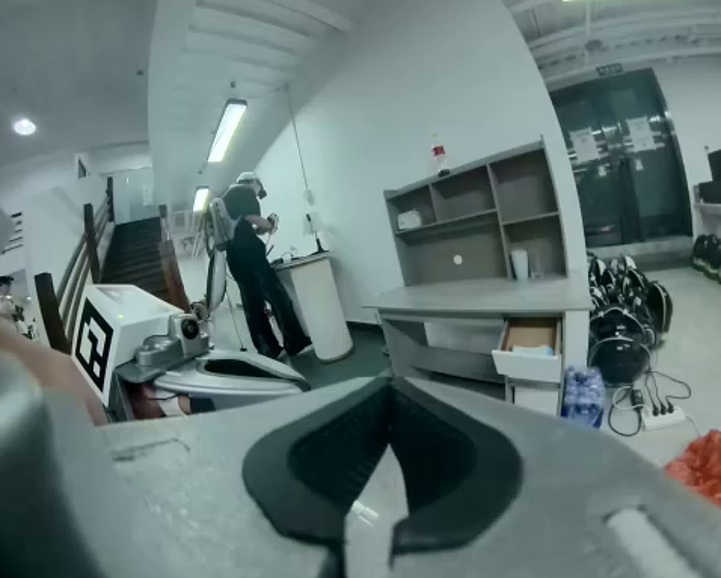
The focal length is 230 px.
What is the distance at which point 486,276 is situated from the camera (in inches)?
43.24

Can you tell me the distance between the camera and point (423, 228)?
1.202 m

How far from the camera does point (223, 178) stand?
348.5 centimetres

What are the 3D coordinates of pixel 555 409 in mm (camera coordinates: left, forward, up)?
(-748, 667, -508)

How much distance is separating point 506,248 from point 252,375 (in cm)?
105.2

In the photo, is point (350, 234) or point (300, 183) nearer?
point (350, 234)

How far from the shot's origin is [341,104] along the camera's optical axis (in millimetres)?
1426

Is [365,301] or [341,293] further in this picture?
[341,293]

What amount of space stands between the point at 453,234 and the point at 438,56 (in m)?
1.046

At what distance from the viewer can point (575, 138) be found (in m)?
1.923

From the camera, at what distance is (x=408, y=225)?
125.5 centimetres

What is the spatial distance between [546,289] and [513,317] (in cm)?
17.7

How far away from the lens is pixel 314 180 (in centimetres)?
190.6

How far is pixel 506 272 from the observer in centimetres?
101.1

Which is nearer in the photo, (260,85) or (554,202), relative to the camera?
(554,202)

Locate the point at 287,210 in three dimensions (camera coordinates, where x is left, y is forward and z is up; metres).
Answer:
(0.820, 2.389, 0.845)

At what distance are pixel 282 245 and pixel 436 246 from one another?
1.992 metres

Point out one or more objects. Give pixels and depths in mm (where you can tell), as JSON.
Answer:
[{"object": "person", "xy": [255, 270]}, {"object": "drawer", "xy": [528, 346], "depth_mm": 648}]
